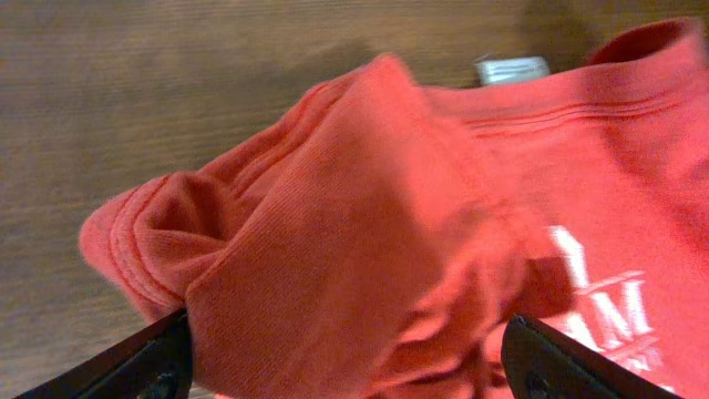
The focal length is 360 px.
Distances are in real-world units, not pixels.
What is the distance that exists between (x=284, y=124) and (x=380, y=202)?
0.154ft

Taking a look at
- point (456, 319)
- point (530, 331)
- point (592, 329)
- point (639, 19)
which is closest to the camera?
point (530, 331)

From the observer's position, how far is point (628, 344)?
15.3 cm

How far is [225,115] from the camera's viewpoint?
0.474ft

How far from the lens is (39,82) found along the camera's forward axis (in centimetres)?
13.1

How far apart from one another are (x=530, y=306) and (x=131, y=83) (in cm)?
17.9

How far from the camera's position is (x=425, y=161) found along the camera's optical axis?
0.430 ft

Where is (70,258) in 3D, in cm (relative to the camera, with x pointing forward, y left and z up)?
(12.5, 9.9, -2.1)

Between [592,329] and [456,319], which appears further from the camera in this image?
[592,329]

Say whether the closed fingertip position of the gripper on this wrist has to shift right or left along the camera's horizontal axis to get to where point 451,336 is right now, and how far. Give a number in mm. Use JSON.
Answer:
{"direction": "right", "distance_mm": 35}

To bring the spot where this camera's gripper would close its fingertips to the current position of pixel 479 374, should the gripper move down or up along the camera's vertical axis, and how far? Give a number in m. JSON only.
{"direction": "down", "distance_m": 0.029}

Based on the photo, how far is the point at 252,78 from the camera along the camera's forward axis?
14.9 cm

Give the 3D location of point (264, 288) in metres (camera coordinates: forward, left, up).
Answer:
(0.097, 0.023, -0.024)

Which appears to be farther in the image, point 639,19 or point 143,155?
point 639,19

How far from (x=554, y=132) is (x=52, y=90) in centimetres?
20.4

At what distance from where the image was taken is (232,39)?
150mm

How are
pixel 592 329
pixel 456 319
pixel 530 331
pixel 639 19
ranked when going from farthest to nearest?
1. pixel 639 19
2. pixel 592 329
3. pixel 456 319
4. pixel 530 331

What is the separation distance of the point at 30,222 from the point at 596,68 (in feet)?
0.747

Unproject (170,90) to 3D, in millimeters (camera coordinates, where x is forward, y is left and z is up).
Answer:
(141, 72, 43)

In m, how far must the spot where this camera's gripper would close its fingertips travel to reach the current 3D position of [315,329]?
0.011

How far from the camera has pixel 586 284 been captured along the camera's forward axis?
0.502 ft

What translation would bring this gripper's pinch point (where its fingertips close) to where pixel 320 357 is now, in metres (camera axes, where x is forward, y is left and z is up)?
(0.005, 0.008, -0.009)

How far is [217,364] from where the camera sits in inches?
3.50

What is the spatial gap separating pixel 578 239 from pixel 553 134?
0.048m

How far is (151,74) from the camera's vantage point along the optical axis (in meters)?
0.140

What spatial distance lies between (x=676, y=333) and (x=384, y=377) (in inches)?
5.50

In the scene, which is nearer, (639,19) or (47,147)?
(47,147)
